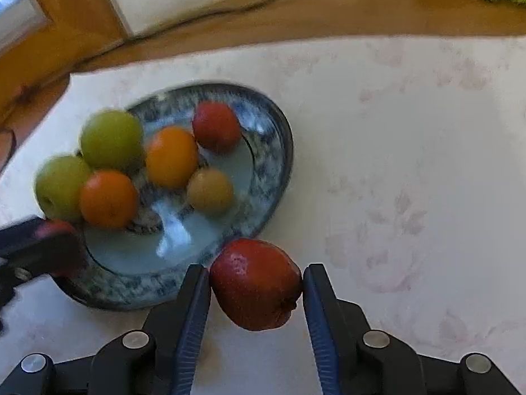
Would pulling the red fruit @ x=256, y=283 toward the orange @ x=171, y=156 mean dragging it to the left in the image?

yes

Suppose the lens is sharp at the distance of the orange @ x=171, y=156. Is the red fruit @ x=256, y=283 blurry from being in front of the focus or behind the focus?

in front of the focus

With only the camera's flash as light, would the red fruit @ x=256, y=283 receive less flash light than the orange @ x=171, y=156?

no

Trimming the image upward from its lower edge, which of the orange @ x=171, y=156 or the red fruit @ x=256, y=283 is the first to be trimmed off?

the red fruit

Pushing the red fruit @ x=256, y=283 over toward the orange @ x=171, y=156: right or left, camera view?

left

